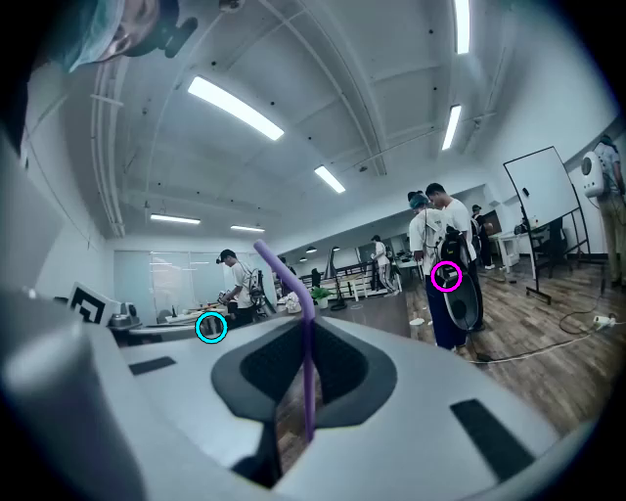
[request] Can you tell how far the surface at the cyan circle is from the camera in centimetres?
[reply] Approx. 239 centimeters
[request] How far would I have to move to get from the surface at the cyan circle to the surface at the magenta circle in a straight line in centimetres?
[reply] Approx. 367 centimeters
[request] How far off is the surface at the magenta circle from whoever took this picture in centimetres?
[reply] Approx. 94 centimeters
